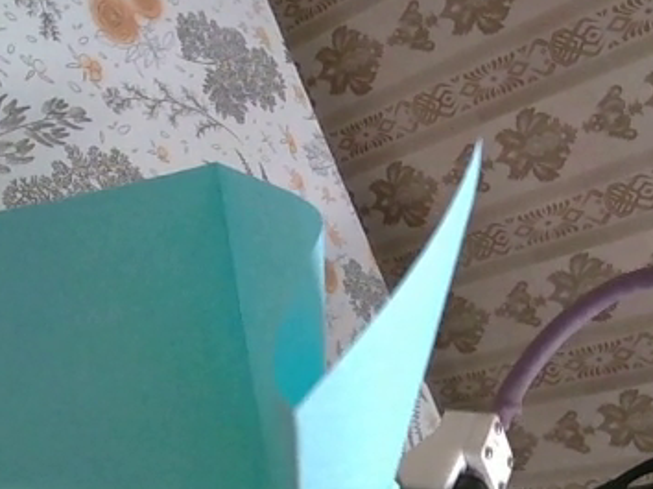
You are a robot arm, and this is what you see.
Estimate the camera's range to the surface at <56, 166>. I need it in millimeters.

390 mm or so.

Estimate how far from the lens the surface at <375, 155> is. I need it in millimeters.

The depth is 725 mm.

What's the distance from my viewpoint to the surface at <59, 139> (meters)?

0.399 m or so.

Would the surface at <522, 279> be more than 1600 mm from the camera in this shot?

No.

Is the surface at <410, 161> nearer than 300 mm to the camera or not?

No.

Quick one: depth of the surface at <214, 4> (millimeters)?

Close to 578 mm.

